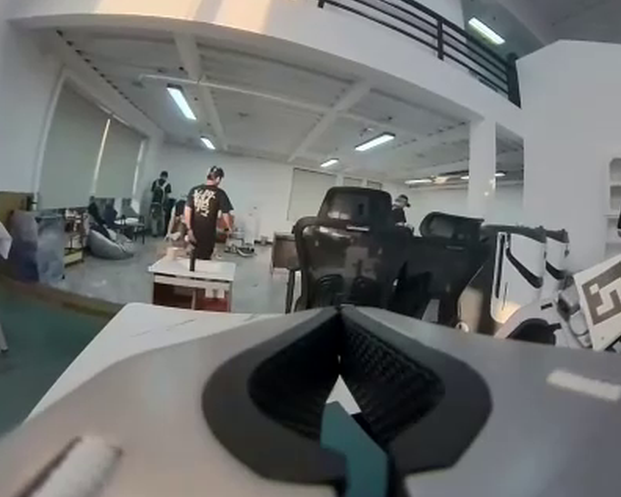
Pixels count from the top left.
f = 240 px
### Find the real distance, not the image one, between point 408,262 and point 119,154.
19.1 feet

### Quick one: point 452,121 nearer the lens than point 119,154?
yes

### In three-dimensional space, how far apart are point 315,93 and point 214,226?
7.0 feet

